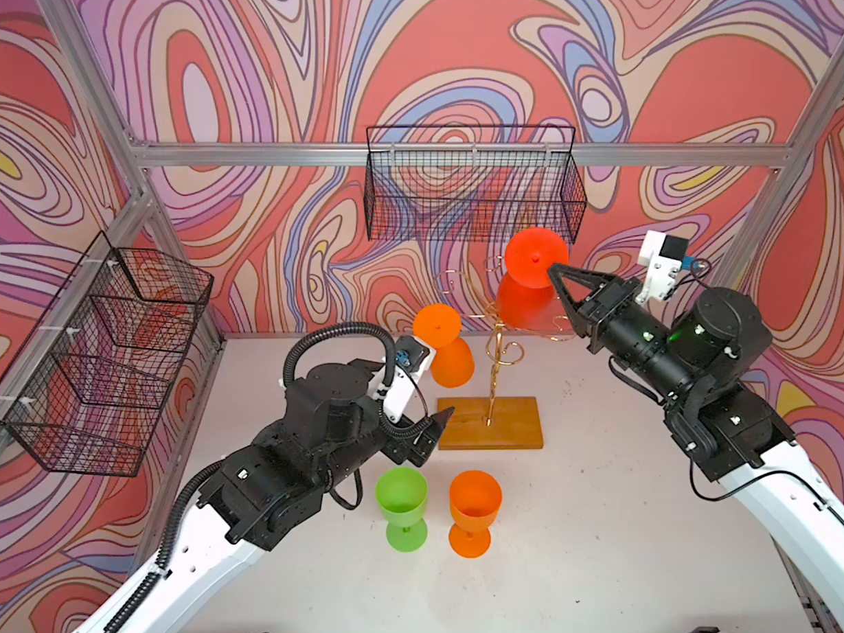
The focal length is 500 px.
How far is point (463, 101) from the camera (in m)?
0.889
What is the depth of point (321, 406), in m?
0.432
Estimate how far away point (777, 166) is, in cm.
94.7
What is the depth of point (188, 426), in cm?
111.3
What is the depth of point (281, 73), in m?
0.851
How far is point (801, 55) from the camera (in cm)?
83.6
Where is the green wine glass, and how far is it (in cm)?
(404, 489), 83.7 cm
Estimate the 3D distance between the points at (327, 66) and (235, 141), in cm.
22.0
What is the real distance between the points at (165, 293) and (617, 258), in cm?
97.6
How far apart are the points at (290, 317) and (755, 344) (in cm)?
103.2
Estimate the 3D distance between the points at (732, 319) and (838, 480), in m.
0.633
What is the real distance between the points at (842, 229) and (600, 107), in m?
0.453
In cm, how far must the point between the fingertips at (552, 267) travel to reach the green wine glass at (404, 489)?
44.0
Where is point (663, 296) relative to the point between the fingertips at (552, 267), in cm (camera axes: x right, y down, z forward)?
11.2, 4.1, -4.2
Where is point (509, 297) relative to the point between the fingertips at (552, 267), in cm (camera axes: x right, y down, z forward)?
-3.1, 1.4, 13.0
